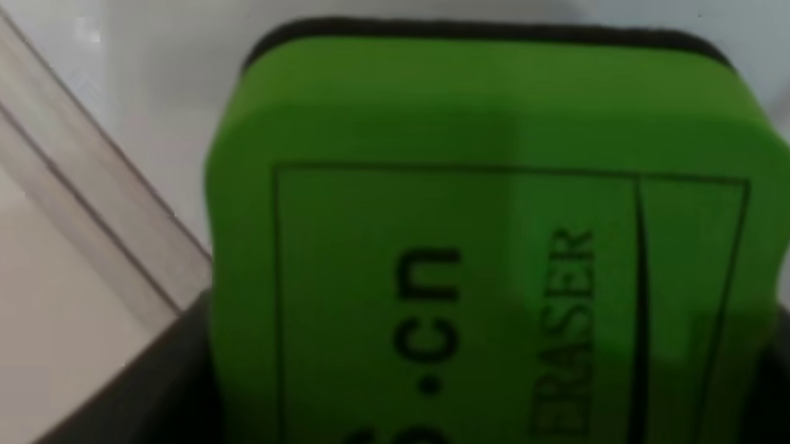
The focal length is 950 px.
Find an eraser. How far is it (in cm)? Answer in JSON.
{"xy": [504, 248], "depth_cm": 9.0}
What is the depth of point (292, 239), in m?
0.089
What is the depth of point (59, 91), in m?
0.175
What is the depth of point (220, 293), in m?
0.091
